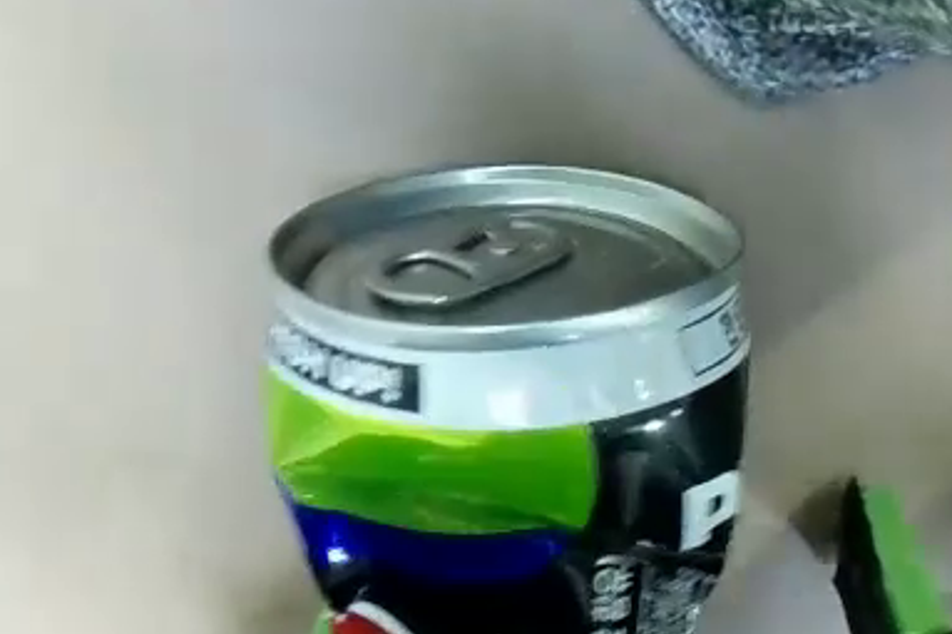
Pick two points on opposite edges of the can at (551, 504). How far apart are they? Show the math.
True size ~ 4.3 cm
Endpoints: (289, 500), (737, 507)
Size in pixels = sqrt((737 - 289)**2 + (507 - 500)**2) = 448 px
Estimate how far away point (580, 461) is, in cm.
7.6
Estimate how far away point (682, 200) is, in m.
0.099
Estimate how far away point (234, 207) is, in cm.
12.6
